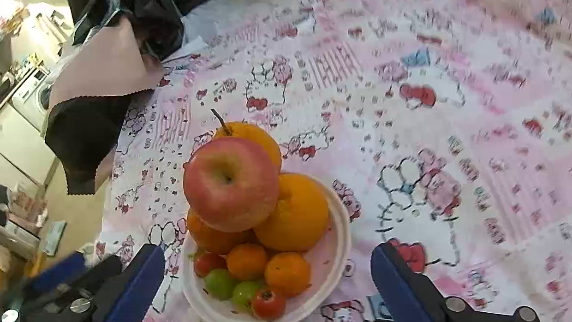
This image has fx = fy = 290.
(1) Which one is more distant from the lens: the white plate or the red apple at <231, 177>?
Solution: white plate
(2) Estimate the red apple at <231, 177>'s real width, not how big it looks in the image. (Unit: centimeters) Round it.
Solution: 8
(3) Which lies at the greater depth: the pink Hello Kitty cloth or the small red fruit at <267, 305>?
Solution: pink Hello Kitty cloth
